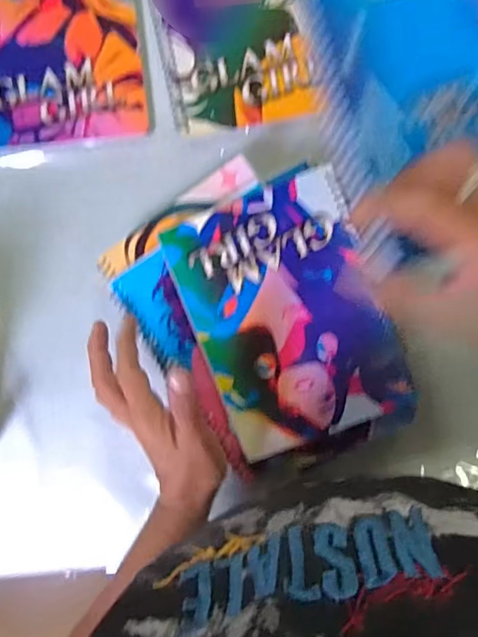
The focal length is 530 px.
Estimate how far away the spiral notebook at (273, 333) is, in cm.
41.3
